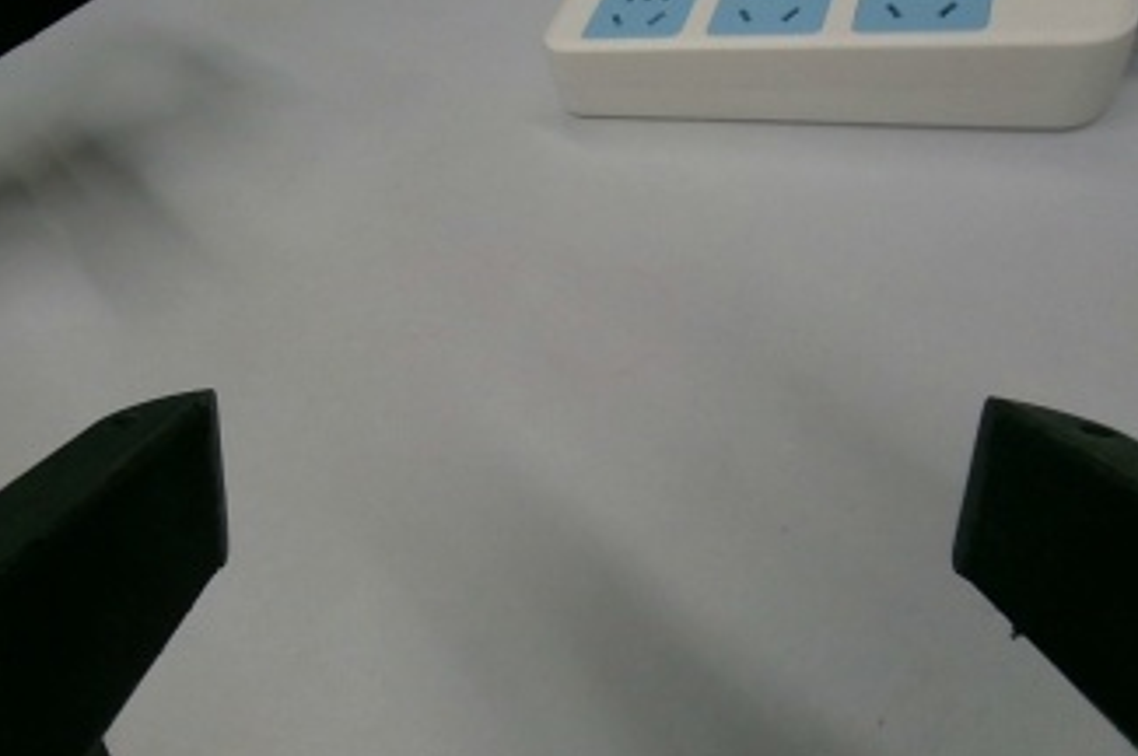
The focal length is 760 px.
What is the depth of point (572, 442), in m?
0.202
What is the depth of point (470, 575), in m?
0.190
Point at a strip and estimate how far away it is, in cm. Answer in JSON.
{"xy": [845, 33], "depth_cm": 21.7}
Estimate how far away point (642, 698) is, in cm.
16.2
